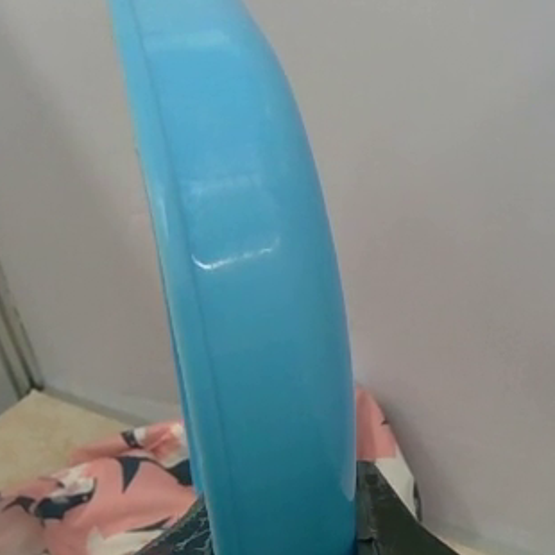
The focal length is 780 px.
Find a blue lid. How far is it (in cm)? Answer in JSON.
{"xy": [224, 154], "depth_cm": 8.6}
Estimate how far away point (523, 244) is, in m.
0.550
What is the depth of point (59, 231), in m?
0.820
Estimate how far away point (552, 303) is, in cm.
56.3
